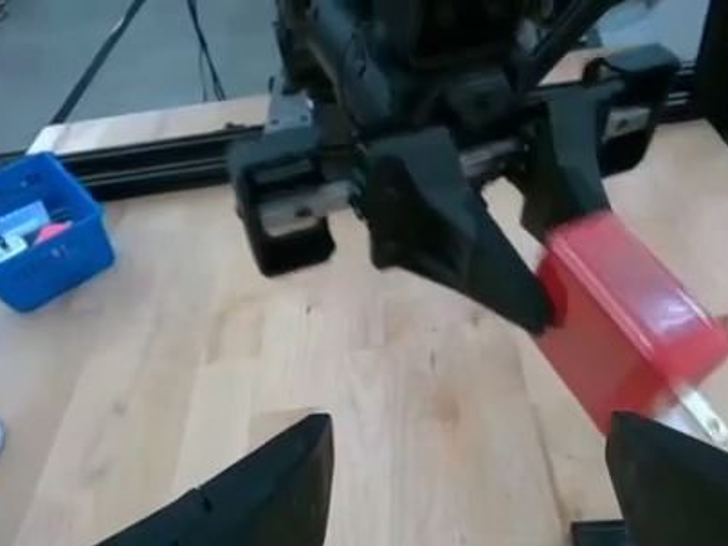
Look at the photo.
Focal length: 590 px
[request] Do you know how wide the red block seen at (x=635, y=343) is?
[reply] 0.045 m
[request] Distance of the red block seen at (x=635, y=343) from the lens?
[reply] 0.155 m
